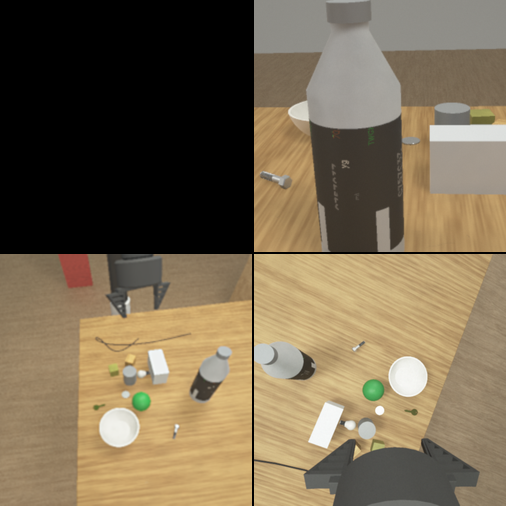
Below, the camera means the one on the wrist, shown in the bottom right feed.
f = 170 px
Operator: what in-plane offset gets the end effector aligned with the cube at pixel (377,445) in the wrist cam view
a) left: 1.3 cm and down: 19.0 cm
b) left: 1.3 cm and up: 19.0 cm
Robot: a
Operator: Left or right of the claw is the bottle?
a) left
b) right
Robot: a
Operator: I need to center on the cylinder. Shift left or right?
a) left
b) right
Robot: a
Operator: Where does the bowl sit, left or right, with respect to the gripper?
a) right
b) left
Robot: a
